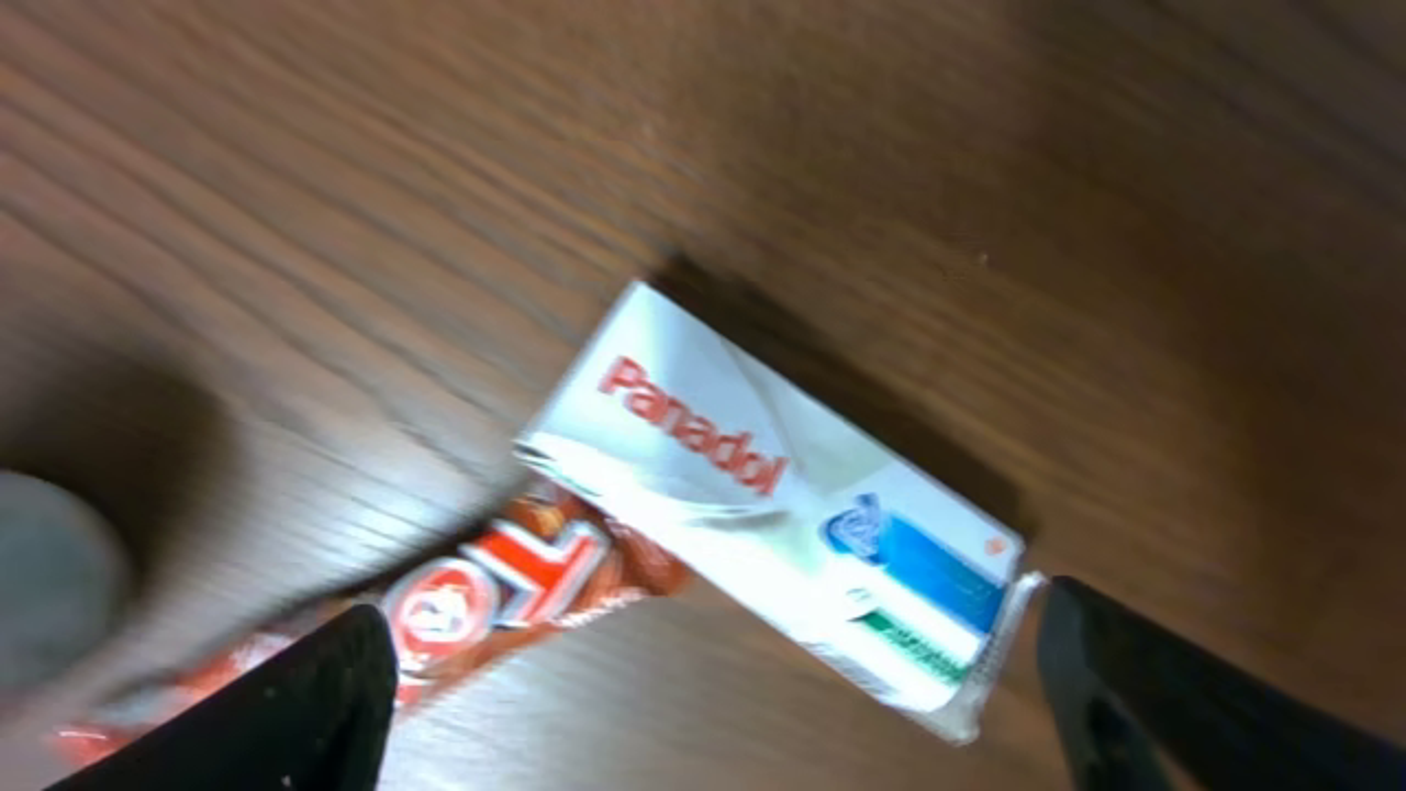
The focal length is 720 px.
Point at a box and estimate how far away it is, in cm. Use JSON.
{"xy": [675, 431], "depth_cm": 17.1}
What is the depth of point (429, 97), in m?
0.188
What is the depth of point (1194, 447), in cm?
20.7
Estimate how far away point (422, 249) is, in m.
0.193
